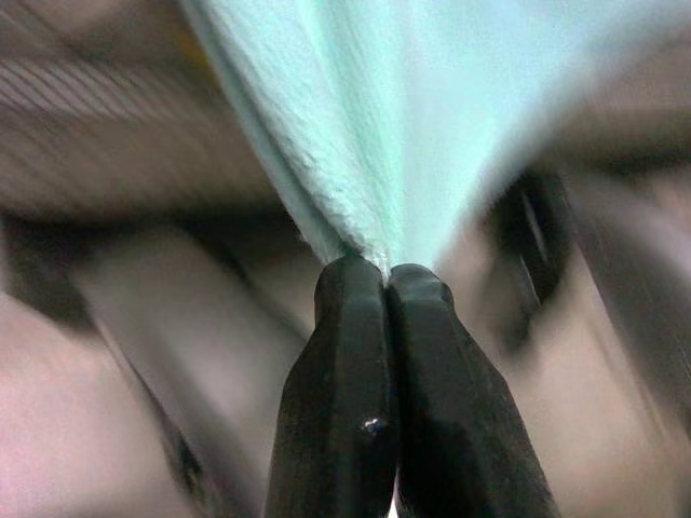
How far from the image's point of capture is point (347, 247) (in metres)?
0.089

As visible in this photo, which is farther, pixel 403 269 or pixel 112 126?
pixel 112 126

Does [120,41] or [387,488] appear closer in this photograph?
[387,488]

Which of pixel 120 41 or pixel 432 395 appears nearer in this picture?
pixel 432 395

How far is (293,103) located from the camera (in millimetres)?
90

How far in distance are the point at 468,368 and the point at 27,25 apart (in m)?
0.177

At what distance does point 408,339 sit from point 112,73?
0.169m

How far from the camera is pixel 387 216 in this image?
96 millimetres

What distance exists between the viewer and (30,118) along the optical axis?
0.605ft

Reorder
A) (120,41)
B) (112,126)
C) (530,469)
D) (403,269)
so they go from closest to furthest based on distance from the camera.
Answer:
(530,469) → (403,269) → (120,41) → (112,126)

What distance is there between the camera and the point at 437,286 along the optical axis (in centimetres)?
8.1

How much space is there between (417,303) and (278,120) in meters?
0.047

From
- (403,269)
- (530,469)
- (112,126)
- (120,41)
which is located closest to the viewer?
(530,469)

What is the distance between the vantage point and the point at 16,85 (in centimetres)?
16.6

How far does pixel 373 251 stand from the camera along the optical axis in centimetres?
8.9

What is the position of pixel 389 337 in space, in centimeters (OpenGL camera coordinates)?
(0.6, -1.3, -6.8)

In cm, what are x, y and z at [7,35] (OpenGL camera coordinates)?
(-11.6, 7.4, -14.7)

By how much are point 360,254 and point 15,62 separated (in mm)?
156

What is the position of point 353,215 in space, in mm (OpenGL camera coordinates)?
(1, 8, -89)

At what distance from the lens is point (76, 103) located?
0.182 meters

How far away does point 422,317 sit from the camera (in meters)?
0.071
